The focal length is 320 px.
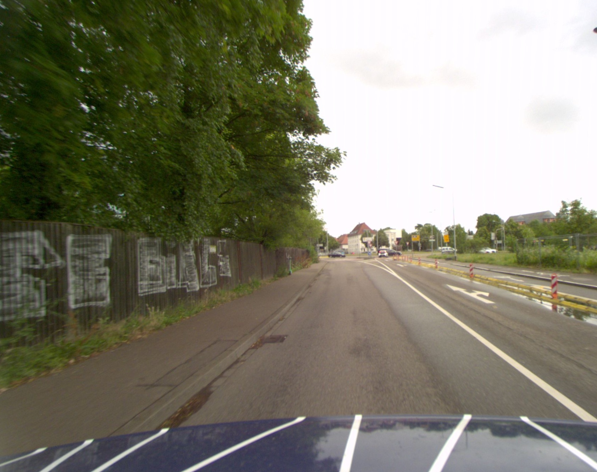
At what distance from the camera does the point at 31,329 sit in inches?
190

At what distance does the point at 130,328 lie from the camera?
653 cm

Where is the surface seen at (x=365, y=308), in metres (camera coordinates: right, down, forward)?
(2.05, 2.13, 9.21)

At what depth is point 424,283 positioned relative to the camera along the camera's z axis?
14285mm

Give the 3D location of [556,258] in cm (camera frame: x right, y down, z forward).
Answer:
(1501, 127, 1621)

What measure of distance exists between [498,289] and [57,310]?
41.7 feet

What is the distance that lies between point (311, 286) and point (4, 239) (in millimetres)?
12697

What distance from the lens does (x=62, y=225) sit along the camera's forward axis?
655 cm

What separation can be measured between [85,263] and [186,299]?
3.20m

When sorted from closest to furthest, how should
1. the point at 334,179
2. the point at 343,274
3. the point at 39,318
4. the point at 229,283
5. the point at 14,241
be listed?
1. the point at 39,318
2. the point at 14,241
3. the point at 334,179
4. the point at 229,283
5. the point at 343,274

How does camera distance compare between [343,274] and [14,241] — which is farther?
[343,274]

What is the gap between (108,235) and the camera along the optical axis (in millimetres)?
7352

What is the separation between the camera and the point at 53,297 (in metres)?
5.70

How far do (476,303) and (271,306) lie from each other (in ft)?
20.2

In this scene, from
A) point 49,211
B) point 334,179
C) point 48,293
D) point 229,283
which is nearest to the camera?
point 48,293

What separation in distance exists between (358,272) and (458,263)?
12.1 meters

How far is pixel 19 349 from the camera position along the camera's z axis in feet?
15.7

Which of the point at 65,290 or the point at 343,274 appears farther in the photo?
the point at 343,274

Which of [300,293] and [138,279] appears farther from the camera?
[300,293]

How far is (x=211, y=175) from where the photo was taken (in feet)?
27.1

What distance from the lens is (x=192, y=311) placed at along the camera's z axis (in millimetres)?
8816

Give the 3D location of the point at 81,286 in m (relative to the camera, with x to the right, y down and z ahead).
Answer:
(-3.51, 0.88, 6.18)

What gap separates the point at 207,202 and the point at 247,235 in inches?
370
